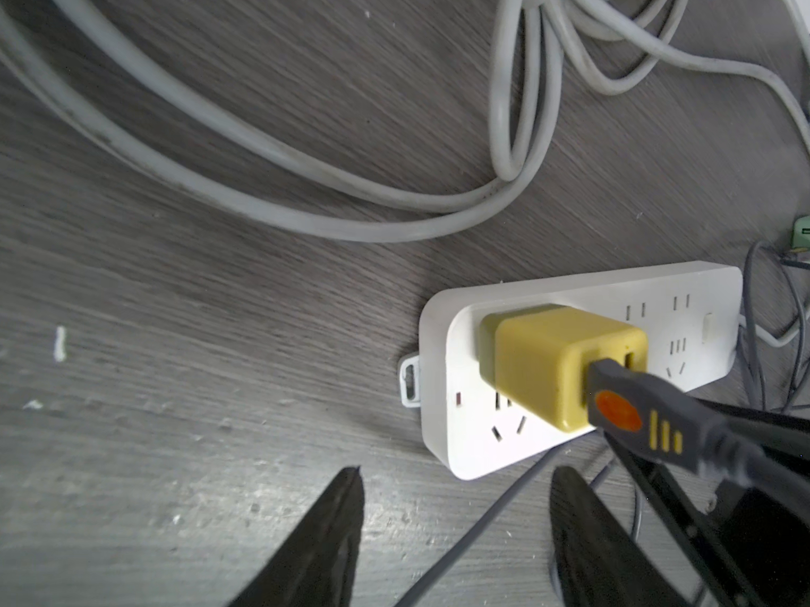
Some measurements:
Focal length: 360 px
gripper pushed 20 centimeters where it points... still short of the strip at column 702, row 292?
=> no
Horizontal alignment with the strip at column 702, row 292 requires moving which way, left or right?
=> right
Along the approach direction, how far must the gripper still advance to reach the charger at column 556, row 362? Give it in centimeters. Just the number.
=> 2
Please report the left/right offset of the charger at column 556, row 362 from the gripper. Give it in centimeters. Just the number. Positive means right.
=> +3
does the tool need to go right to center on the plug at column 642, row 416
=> yes
